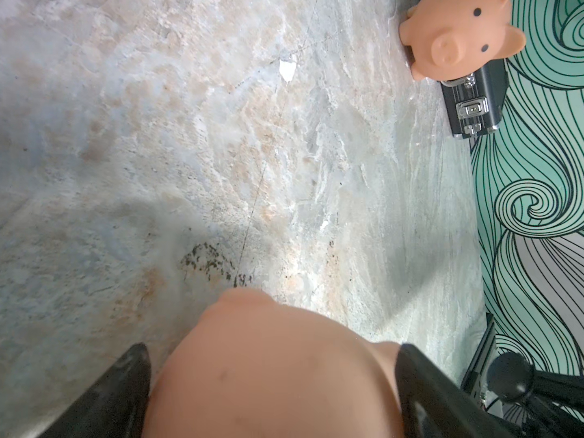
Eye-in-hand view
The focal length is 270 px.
- lateral delta fingertips to the peach-pink piggy bank located at (457, 30)
(in cm) Count right as positive.
= +20.8
- how far till the fingertips are even with the peach-pink piggy bank located at (457, 30)
(in cm)
= 28.4
